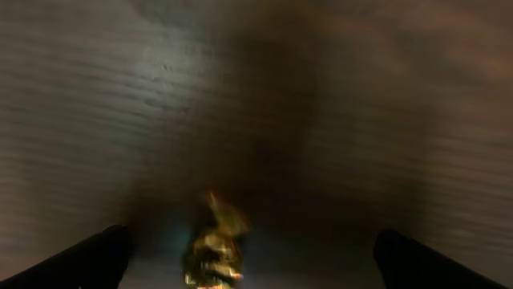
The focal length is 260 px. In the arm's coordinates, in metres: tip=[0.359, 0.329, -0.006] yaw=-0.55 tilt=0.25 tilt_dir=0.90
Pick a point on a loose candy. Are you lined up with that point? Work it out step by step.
Loose candy: at (213, 249)
Where the gripper would land: (255, 223)
Gap right in the image ≈ -0.015 m
Gap up in the image ≈ -0.006 m
Image right, in the arm's axes = (cos(yaw), sin(yaw)) = (cos(-0.55), sin(-0.55)) = (0.853, -0.523)
Image up, in the arm's axes = (-sin(yaw), cos(yaw)) = (0.523, 0.853)
Move = gap right * image right + gap up * image up = -0.015 * (0.853, -0.523) + (-0.006) * (0.523, 0.853) = (-0.016, 0.003) m
Target = tip + move = (0.359, 0.329) + (-0.016, 0.003) = (0.343, 0.332) m
Distance to move = sqrt((-0.016)^2 + 0.003^2) = 0.016 m
Lined up (within 0.02 m)? 0.016 < 0.02, so yes
